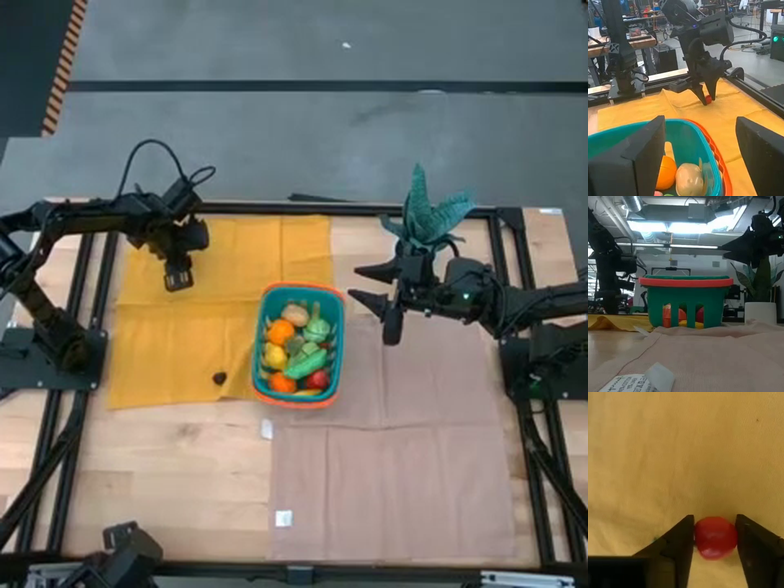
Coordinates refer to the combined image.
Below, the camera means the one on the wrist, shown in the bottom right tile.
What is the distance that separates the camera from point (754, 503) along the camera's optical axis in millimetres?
105

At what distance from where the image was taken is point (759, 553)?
0.070 m

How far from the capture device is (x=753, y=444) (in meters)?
0.102

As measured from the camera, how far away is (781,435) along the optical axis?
9.8 cm

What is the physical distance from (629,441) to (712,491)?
0.205ft

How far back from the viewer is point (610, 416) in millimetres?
118

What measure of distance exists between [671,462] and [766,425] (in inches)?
2.39

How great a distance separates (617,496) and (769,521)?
10.1 cm

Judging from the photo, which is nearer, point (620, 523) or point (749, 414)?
point (749, 414)

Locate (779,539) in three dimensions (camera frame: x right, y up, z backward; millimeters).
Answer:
(39, -21, -71)

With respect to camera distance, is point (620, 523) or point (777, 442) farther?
point (620, 523)

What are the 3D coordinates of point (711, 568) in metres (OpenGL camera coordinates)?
(0.017, -0.052, -0.115)

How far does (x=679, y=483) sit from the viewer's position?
0.374 ft

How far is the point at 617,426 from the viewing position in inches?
4.65

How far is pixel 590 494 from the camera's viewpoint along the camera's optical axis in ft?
0.420

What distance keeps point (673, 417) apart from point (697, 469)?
3.5cm
